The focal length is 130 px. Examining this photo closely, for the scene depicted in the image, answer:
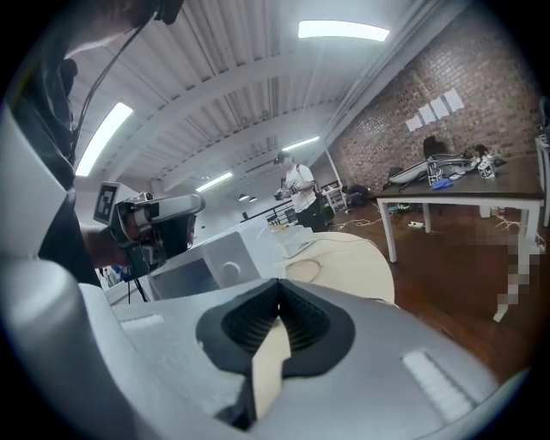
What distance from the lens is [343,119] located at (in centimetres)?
291.2

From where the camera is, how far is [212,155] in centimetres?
263.8

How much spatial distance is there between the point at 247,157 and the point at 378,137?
380.1cm

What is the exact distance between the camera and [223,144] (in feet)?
8.556

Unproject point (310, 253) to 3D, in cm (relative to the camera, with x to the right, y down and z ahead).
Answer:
(15.2, 16.7, 57.9)

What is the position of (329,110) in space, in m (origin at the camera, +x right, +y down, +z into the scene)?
(1.275, -2.652, 2.542)

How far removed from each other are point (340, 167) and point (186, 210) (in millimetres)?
5046

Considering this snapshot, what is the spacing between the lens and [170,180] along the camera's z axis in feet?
8.693

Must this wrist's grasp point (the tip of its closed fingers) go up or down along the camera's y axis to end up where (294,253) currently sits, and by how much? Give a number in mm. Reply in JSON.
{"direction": "down", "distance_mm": 123}

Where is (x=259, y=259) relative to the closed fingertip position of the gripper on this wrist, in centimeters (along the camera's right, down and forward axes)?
(-3.3, 4.0, 17.2)

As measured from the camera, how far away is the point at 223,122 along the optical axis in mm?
2060

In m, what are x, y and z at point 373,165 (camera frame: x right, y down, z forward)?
(2.456, -1.349, 2.770)

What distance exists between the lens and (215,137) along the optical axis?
2405mm

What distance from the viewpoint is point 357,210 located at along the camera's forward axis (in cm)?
312.2

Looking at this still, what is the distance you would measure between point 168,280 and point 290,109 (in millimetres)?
3480

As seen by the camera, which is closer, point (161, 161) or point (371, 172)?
point (161, 161)

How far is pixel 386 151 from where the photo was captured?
2204mm

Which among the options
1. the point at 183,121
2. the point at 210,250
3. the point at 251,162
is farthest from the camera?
the point at 251,162

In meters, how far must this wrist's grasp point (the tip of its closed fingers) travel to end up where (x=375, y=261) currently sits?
0.379

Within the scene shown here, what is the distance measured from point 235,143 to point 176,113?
156.1 cm

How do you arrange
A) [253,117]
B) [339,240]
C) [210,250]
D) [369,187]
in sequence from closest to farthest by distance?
1. [210,250]
2. [339,240]
3. [253,117]
4. [369,187]

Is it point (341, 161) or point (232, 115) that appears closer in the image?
point (232, 115)

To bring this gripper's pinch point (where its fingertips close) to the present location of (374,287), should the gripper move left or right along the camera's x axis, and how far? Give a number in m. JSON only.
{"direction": "right", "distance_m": 0.238}

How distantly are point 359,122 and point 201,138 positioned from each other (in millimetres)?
3690

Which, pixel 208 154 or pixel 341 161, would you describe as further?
pixel 341 161

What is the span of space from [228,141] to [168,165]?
1.534m

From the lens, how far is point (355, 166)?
11.432 ft
